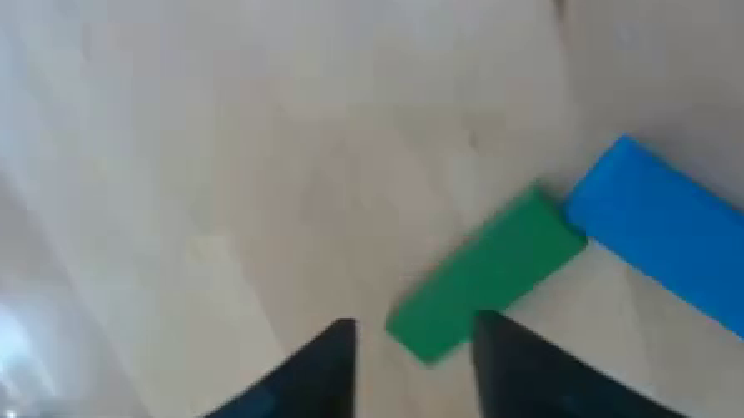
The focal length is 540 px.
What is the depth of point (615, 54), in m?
0.159
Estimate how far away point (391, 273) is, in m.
0.210
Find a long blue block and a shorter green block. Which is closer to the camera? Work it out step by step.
Long blue block: at (723, 255), depth ~ 16.2 cm
Shorter green block: at (490, 270), depth ~ 18.7 cm
Comparison: 16.2 < 18.7
Closer: long blue block
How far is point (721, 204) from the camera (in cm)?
16.1
